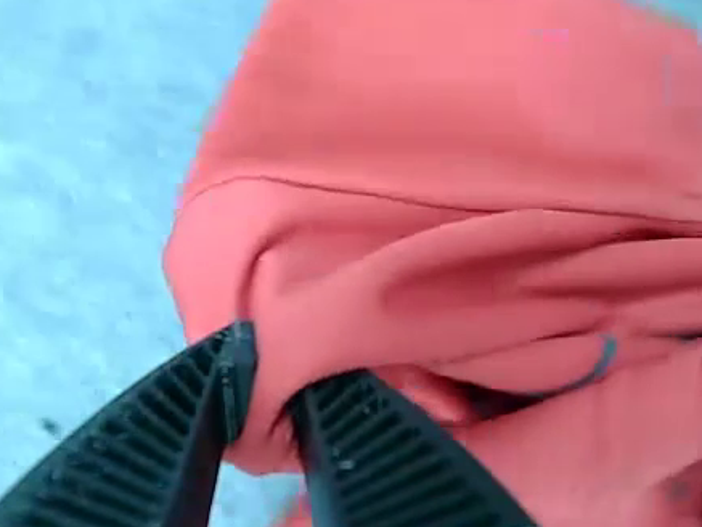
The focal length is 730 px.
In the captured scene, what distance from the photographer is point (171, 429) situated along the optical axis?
0.101 meters

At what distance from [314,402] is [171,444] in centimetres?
2.2

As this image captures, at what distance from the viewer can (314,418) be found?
0.105m

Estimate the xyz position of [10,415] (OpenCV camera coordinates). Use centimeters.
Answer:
(-9.6, 4.3, 20.3)

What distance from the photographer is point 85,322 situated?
0.198m

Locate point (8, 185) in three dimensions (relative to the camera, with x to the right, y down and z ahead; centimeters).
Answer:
(-9.1, -2.1, 18.7)

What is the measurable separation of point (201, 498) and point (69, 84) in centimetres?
12.2

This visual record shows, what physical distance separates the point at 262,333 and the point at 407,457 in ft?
0.133

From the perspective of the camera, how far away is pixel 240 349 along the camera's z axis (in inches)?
4.78

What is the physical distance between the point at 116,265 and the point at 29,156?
0.037 m

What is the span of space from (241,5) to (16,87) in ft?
0.204

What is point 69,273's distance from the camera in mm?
194

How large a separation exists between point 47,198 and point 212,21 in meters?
0.064

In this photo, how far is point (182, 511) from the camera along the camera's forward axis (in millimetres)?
94

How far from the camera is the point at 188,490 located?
0.319ft

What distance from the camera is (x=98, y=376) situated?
0.201 meters

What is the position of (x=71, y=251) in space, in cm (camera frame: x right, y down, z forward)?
(-7.5, -0.3, 19.2)

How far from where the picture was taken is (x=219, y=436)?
11.5 cm
